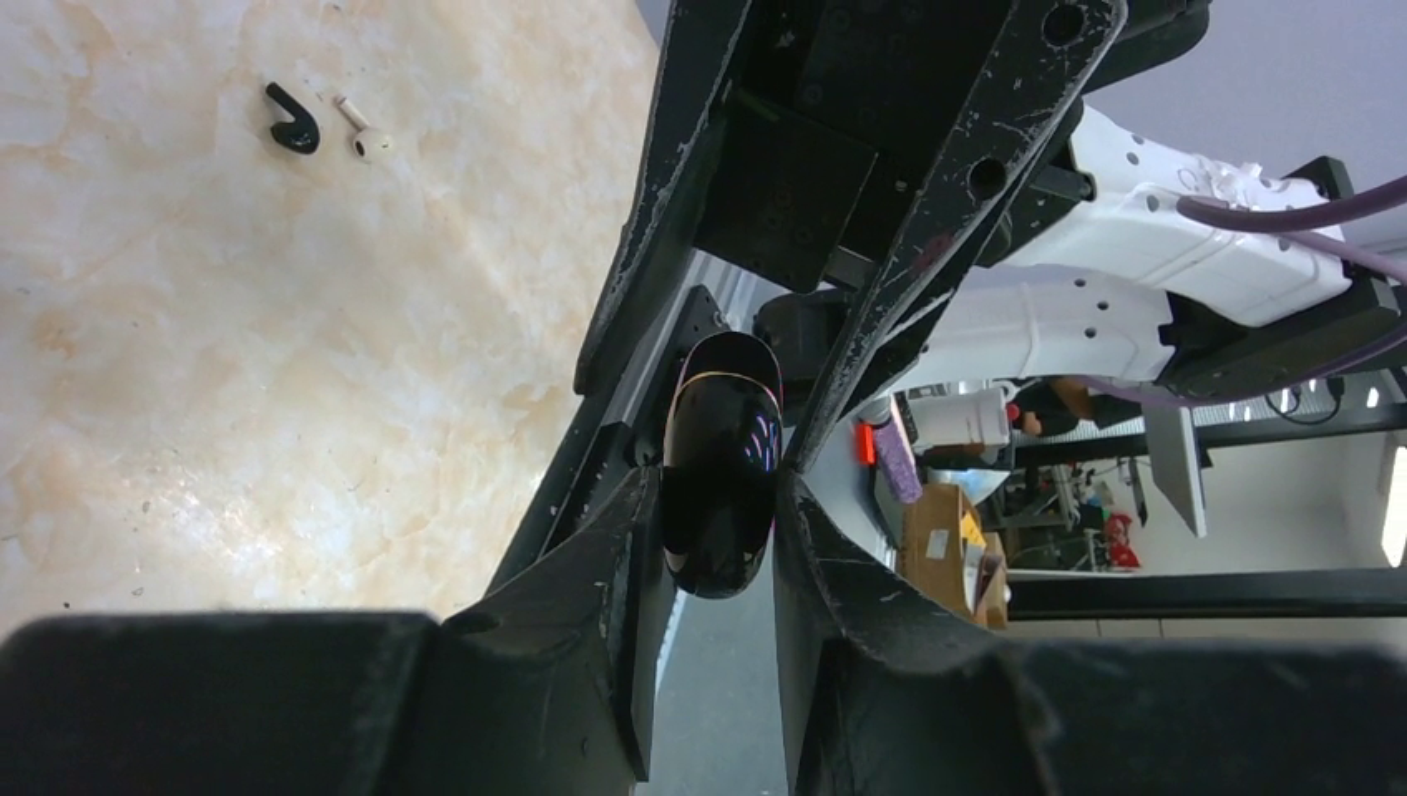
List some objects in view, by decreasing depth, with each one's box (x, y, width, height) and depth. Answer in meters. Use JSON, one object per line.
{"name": "white earbud", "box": [335, 96, 58, 67], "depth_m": 0.344}
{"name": "black earbud", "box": [265, 83, 55, 71], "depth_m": 0.312}

